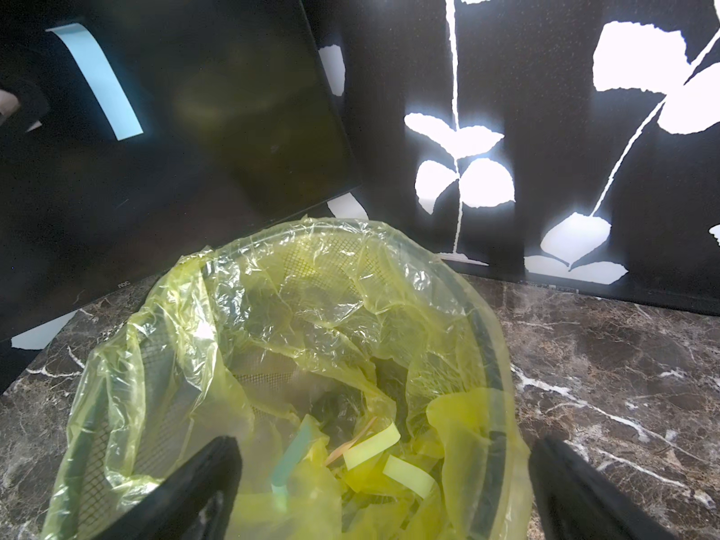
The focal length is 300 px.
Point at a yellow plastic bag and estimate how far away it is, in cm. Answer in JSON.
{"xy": [317, 323], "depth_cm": 30.4}
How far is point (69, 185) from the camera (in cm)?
26.8
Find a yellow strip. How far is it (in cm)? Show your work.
Pixel: (386, 437)
Edge pixels: (345, 462), (398, 430)
Span in the image = sqrt((398 - 345)^2 + (462 - 430)^2) = 62 px
Actual span: about 6.6 cm
Distance = focal length * actual span / span in the image = 300 * 6.6 / 62 = 31.9 cm
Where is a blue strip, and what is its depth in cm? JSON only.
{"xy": [89, 57], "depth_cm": 21.6}
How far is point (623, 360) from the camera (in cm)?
39.8
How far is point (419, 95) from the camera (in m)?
0.355
